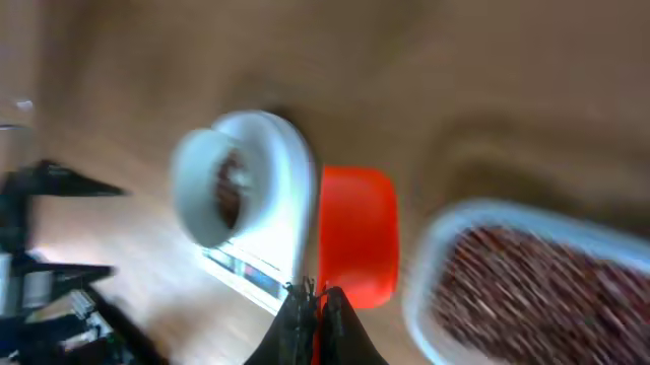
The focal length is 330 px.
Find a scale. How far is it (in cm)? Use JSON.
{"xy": [254, 249], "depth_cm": 38.3}
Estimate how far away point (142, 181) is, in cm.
55.9
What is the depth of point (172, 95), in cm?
50.1
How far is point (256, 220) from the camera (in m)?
0.318
